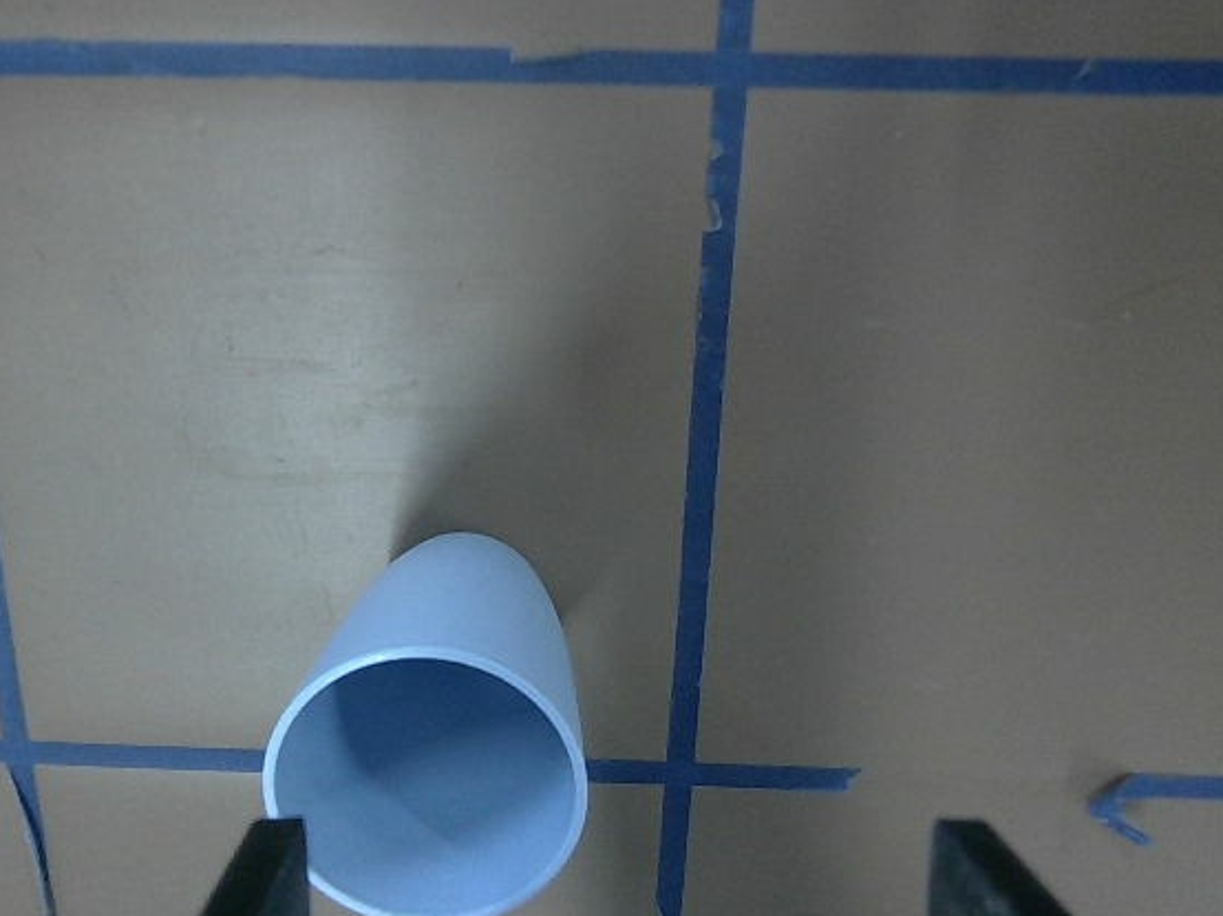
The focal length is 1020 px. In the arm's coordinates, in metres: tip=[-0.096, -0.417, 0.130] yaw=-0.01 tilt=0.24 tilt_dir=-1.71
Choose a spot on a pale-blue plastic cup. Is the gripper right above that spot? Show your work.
Pale-blue plastic cup: pixel (424, 751)
Where the gripper would land: (587, 499)
Gap right in the image: about -0.049 m
Gap up in the image: about -0.071 m
Image right, in the arm's axes = (cos(yaw), sin(yaw)) = (cos(-0.01), sin(-0.01)) = (1.000, -0.010)
Image up, in the arm's axes = (-sin(yaw), cos(yaw)) = (0.010, 1.000)
Move = gap right * image right + gap up * image up = -0.049 * (1.000, -0.010) + (-0.071) * (0.010, 1.000) = (-0.050, -0.071) m
Target = tip + move = (-0.096, -0.417) + (-0.050, -0.071) = (-0.146, -0.488) m
Distance to move = sqrt((-0.050)^2 + (-0.071)^2) = 0.087 m
Lined up (within 0.02 m)? 0.087 >= 0.02, so no
